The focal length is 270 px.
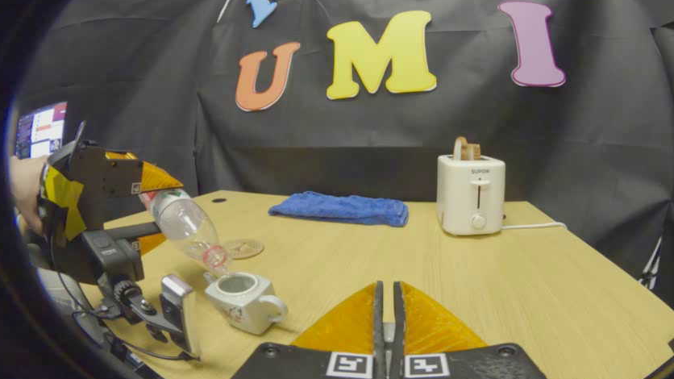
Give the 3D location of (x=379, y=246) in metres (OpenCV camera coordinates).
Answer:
(0.075, 0.121, 0.463)

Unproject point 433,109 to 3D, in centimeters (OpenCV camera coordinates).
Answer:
(25.5, -24.8, 62.7)

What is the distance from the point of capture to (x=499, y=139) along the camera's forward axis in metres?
0.559

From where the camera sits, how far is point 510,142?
546 millimetres

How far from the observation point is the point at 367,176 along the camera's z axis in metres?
0.772

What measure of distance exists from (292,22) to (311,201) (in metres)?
0.816

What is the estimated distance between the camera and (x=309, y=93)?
0.825 m

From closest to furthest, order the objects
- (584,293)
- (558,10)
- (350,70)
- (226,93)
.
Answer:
(584,293) → (558,10) → (350,70) → (226,93)

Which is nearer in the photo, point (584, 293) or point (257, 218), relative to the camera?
point (584, 293)

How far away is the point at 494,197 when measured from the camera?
411mm

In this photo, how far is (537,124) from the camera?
1.593 ft

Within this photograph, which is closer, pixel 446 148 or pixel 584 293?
pixel 584 293

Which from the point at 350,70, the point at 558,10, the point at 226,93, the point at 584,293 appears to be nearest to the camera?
the point at 584,293

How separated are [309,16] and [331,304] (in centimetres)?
105.4

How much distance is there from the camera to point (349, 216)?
608 mm

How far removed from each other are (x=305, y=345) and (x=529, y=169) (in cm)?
71.1

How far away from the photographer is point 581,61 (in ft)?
1.116

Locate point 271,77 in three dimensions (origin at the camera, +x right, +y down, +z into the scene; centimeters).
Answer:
(-28.0, -48.5, 90.0)

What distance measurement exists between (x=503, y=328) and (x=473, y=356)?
20.2cm

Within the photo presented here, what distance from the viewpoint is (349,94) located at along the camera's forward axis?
0.759 meters

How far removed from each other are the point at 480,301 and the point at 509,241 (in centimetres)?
21.7

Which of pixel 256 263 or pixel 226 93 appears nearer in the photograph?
pixel 256 263

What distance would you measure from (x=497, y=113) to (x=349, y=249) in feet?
1.718
